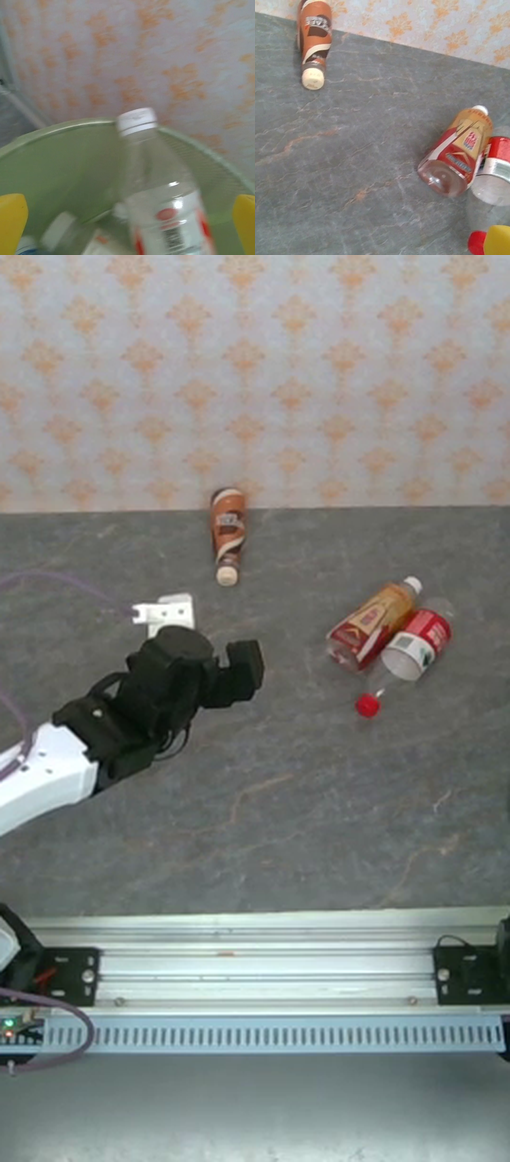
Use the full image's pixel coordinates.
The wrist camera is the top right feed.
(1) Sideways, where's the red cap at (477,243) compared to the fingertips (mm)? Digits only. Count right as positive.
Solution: 133
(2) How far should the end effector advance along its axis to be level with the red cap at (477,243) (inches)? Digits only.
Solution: 5.4
